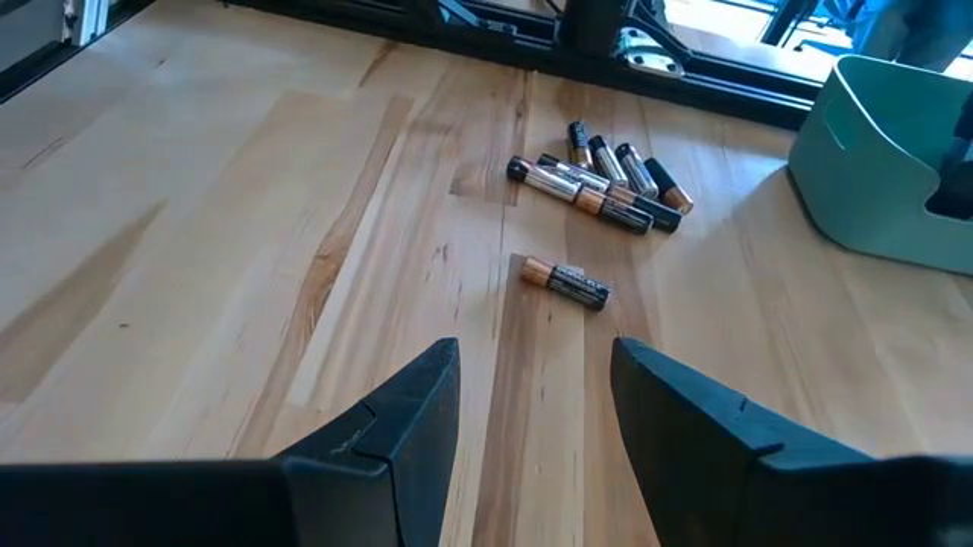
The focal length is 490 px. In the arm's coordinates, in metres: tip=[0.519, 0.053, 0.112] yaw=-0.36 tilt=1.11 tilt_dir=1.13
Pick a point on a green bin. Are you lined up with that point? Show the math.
Green bin: pixel (873, 142)
Where the gripper would land if it went straight down: (472, 514)
Offset right in the picture ~ 0.230 m
Offset up in the picture ~ 0.203 m
Picture right, in the arm's axes = (cos(yaw), sin(yaw)) = (cos(-0.36), sin(-0.36)) = (0.936, -0.352)
Picture up, in the arm's axes = (-sin(yaw), cos(yaw)) = (0.352, 0.936)
Move = offset right * picture right + offset up * picture up = 0.230 * (0.936, -0.352) + 0.203 * (0.352, 0.936) = (0.287, 0.109) m
Target = tip + move = (0.519, 0.053) + (0.287, 0.109) = (0.806, 0.162) m
Length of the move = sqrt(0.287**2 + 0.109**2) = 0.307 m
Lined up (within 0.02 m)? 0.307 >= 0.02, so no
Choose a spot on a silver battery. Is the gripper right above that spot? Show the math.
Silver battery: pixel (643, 187)
Where the gripper would land if it went straight down: (472, 514)
Offset right in the picture ~ 0.108 m
Offset up in the picture ~ 0.210 m
Picture right, in the arm's axes = (cos(yaw), sin(yaw)) = (cos(-0.36), sin(-0.36)) = (0.936, -0.352)
Picture up, in the arm's axes = (-sin(yaw), cos(yaw)) = (0.352, 0.936)
Move = offset right * picture right + offset up * picture up = 0.108 * (0.936, -0.352) + 0.210 * (0.352, 0.936) = (0.175, 0.159) m
Target = tip + move = (0.519, 0.053) + (0.175, 0.159) = (0.694, 0.212) m
Length of the move = sqrt(0.175**2 + 0.159**2) = 0.236 m
Lined up (within 0.02 m)? 0.236 >= 0.02, so no
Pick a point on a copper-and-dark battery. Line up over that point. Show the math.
Copper-and-dark battery: pixel (563, 280)
Where the gripper would land if it went straight down: (472, 514)
Offset right in the picture ~ 0.044 m
Offset up in the picture ~ 0.119 m
Picture right, in the arm's axes = (cos(yaw), sin(yaw)) = (cos(-0.36), sin(-0.36)) = (0.936, -0.352)
Picture up, in the arm's axes = (-sin(yaw), cos(yaw)) = (0.352, 0.936)
Move = offset right * picture right + offset up * picture up = 0.044 * (0.936, -0.352) + 0.119 * (0.352, 0.936) = (0.083, 0.096) m
Target = tip + move = (0.519, 0.053) + (0.083, 0.096) = (0.602, 0.149) m
Length of the move = sqrt(0.083**2 + 0.096**2) = 0.127 m
Lined up before moving (within 0.02 m)? 0.127 >= 0.02, so no
